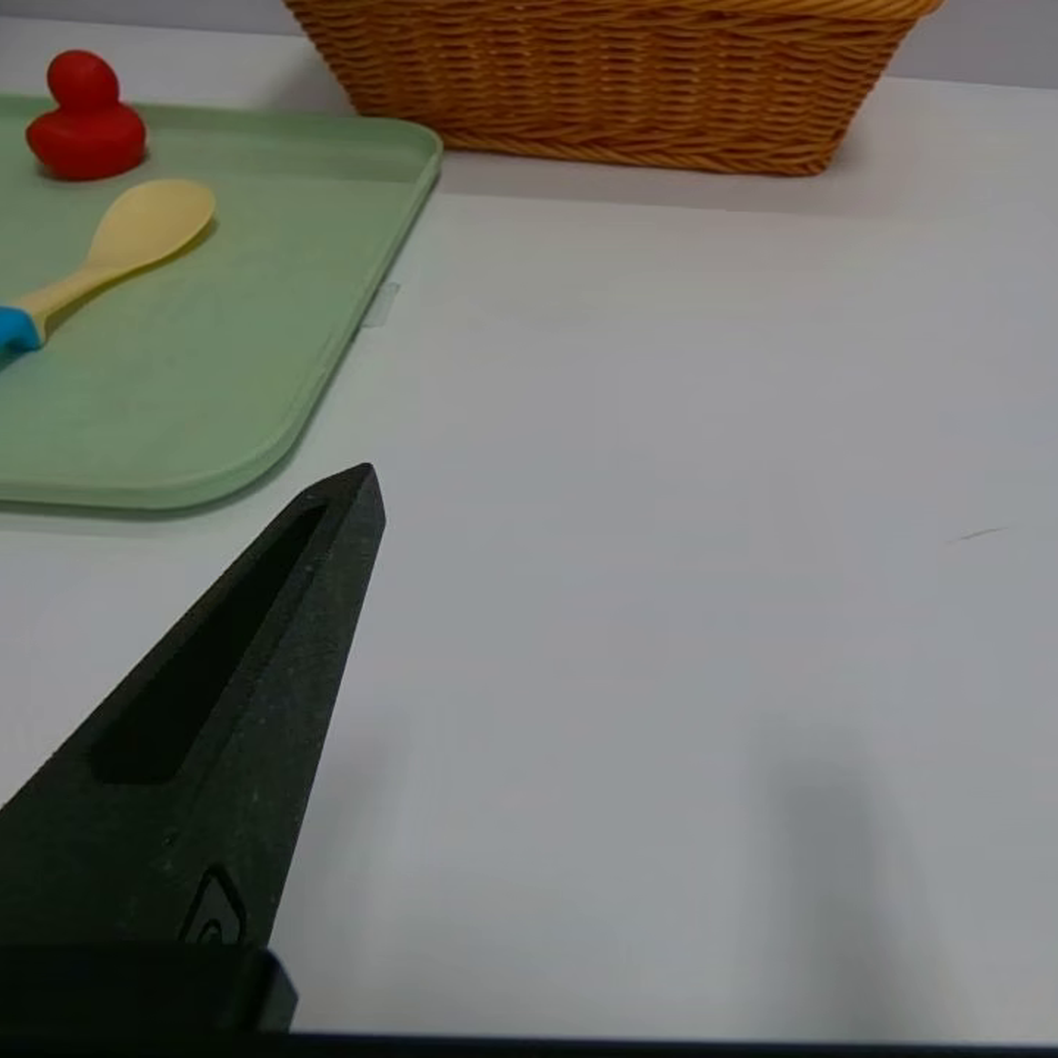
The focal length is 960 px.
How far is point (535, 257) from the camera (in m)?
0.371
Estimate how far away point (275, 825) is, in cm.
8.8
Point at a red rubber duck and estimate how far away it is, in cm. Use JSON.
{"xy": [90, 134], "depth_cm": 39.3}
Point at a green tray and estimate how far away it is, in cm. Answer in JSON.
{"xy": [143, 416], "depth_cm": 28.2}
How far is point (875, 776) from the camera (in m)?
0.208
